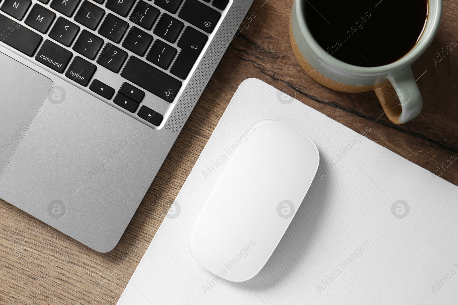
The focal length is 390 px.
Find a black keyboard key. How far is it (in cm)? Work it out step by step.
Location: (151, 79)
Edges: (125, 65), (177, 93)
Apparent span = sqrt((177 - 125)^2 + (93 - 65)^2) = 59 px
True span: about 4.2 cm
Depth = focal length * true span / apparent span = 390 * 4.2 / 59 = 27.8 cm
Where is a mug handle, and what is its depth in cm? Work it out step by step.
Location: (400, 96)
Edges: (400, 70), (402, 123)
Apparent span = sqrt((402 - 400)^2 + (123 - 70)^2) = 53 px
True span: about 3.1 cm
Depth = focal length * true span / apparent span = 390 * 3.1 / 53 = 22.8 cm
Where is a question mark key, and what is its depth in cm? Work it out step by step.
Location: (112, 57)
Edges: (100, 54), (123, 61)
Apparent span = sqrt((123 - 100)^2 + (61 - 54)^2) = 24 px
True span: about 1.7 cm
Depth = focal length * true span / apparent span = 390 * 1.7 / 24 = 27.6 cm
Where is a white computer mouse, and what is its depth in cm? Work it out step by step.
Location: (254, 201)
Edges: (212, 272), (295, 129)
Apparent span = sqrt((295 - 212)^2 + (272 - 129)^2) = 165 px
True span: about 11.2 cm
Depth = focal length * true span / apparent span = 390 * 11.2 / 165 = 26.5 cm
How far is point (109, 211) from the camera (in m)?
0.280
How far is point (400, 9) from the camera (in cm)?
24.0
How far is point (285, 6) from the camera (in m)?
0.293
